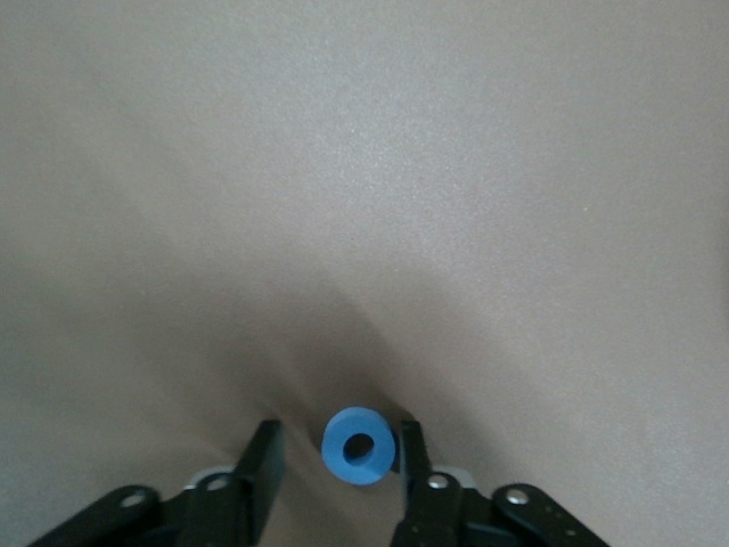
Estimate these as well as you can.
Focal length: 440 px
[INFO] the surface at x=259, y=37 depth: 5.8 in
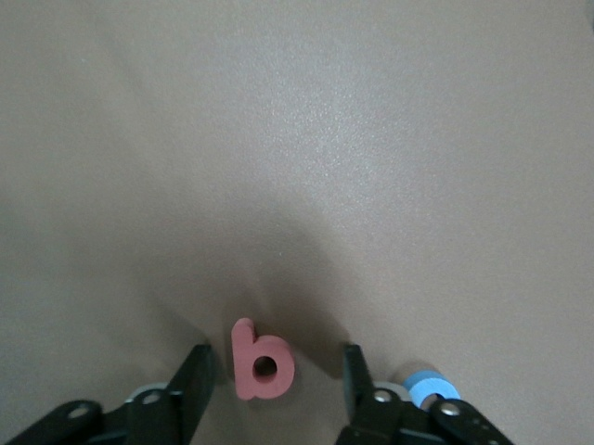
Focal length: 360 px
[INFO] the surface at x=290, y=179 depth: 6.0 in
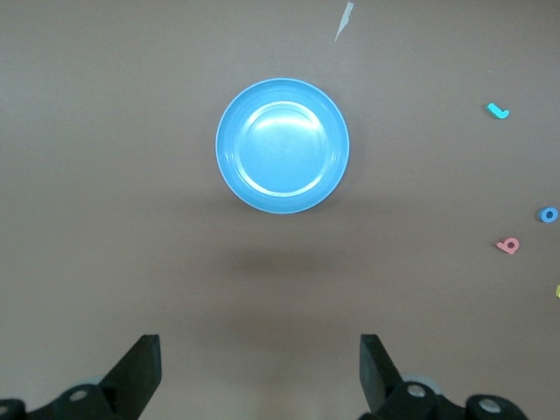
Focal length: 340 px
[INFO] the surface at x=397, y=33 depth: 19.1 in
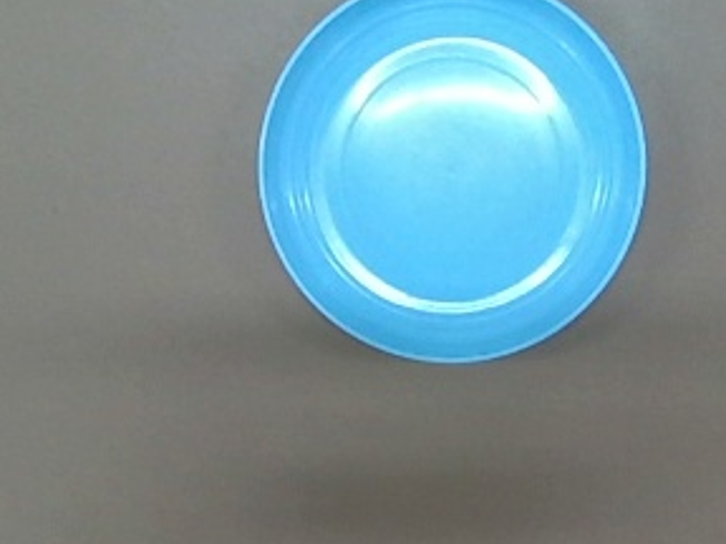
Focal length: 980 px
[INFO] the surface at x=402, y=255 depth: 20.8 in
